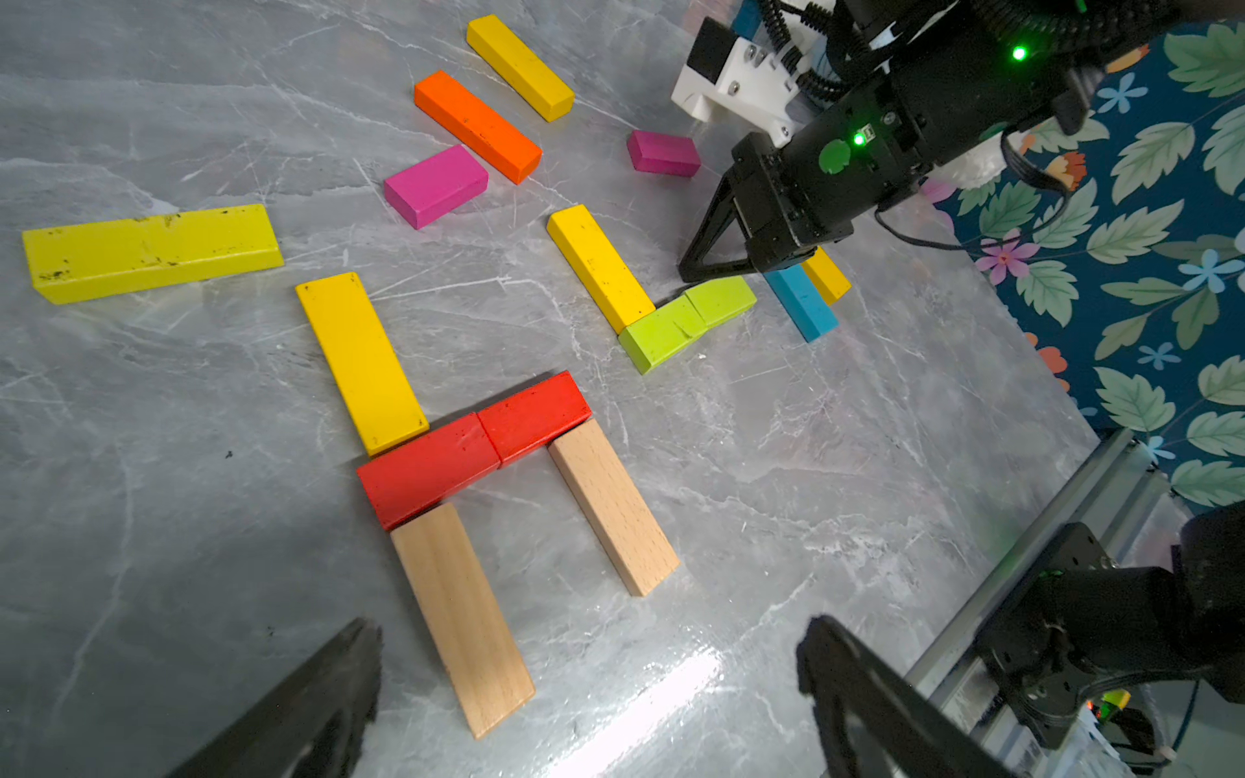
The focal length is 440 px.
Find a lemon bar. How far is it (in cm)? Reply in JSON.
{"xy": [152, 252], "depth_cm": 20.3}
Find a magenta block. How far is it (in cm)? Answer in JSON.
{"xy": [433, 185], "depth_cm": 27.2}
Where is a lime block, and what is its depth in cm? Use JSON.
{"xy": [722, 297], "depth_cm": 32.5}
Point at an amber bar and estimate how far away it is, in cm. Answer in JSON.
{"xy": [829, 277], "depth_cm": 38.5}
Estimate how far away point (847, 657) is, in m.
0.080
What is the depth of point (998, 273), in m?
0.564
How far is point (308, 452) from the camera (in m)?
0.207
